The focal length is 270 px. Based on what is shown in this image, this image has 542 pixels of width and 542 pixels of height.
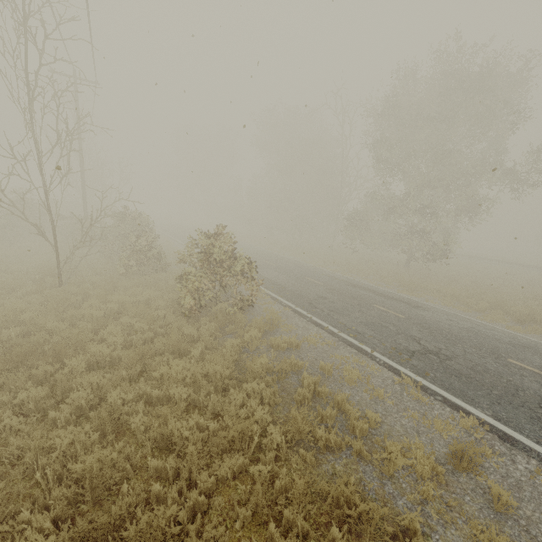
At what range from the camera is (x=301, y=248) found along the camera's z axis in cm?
2941

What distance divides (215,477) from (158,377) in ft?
8.46

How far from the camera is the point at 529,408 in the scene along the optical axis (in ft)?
20.4

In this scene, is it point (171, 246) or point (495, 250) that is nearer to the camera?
point (171, 246)

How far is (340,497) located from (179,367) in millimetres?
3946

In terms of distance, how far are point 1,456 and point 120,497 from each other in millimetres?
2348

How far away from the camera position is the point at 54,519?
3449 millimetres

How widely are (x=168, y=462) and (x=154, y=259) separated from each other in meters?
12.3

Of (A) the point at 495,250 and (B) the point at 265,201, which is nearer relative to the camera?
(B) the point at 265,201

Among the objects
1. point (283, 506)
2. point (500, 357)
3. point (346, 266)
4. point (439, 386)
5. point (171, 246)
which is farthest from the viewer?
point (171, 246)

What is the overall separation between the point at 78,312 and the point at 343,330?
896 centimetres

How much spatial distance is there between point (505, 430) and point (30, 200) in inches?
1141

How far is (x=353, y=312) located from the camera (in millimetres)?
11281

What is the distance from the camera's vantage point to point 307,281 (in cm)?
1562

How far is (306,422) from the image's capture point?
5.16 metres

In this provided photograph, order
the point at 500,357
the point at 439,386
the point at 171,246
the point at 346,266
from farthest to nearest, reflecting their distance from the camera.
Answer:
the point at 171,246 → the point at 346,266 → the point at 500,357 → the point at 439,386

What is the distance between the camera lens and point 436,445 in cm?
521

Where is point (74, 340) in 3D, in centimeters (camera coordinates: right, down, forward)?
(-518, 185, 716)

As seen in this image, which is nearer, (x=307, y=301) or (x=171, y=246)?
(x=307, y=301)

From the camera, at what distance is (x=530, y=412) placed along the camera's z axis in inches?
241

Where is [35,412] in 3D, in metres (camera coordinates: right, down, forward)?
(-4.46, 2.69, 5.14)

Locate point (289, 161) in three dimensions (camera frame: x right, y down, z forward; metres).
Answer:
(2.17, -13.06, 32.28)
